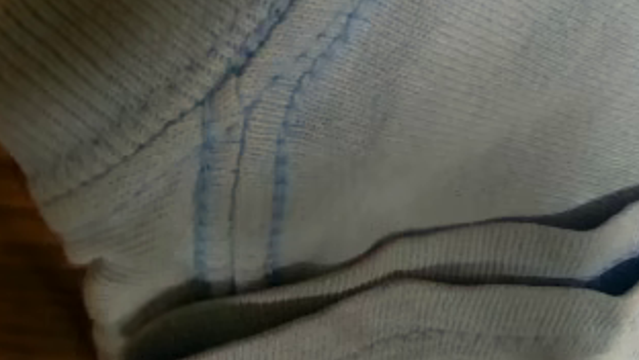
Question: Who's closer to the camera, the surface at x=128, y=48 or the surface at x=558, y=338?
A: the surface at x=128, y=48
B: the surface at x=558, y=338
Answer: A

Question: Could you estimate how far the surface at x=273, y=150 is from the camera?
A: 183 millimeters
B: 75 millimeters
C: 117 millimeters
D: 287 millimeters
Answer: B

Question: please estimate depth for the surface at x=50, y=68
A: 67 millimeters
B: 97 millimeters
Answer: A

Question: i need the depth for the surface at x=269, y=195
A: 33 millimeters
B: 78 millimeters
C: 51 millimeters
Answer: B

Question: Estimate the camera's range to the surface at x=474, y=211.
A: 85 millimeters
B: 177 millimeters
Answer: A

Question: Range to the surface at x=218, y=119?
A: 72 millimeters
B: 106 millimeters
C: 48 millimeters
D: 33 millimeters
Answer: A

